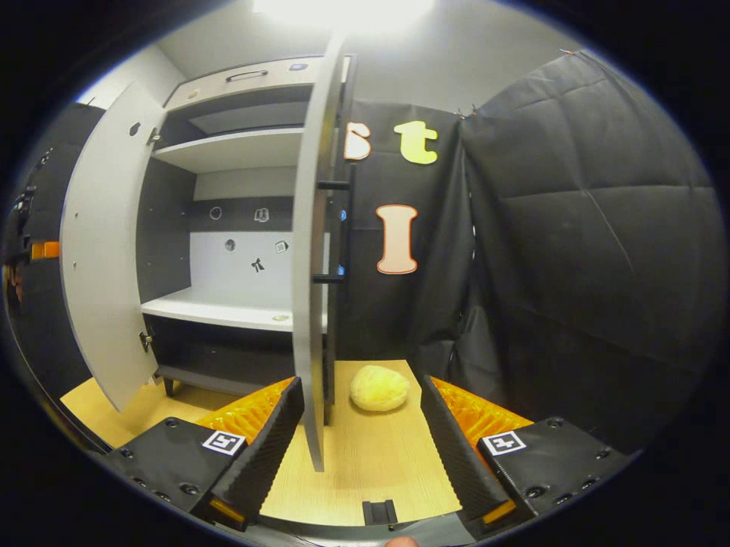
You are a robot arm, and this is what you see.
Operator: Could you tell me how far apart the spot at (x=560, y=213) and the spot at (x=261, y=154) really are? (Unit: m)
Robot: 0.230 m
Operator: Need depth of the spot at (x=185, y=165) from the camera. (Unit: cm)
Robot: 13.0 cm
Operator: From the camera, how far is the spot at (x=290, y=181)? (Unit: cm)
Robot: 17.5 cm
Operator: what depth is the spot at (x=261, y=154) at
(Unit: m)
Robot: 0.139 m
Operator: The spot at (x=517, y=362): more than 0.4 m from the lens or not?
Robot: No
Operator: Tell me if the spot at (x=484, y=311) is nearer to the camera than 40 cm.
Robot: Yes
